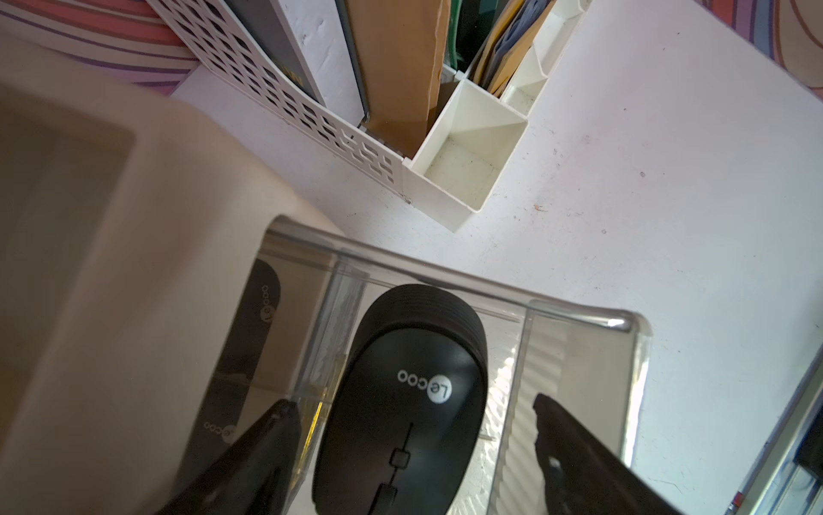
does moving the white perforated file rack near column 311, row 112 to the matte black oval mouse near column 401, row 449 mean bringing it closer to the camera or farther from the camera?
closer
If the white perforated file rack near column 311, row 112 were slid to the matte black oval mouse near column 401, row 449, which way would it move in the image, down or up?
down
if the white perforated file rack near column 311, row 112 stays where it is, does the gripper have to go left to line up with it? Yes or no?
yes
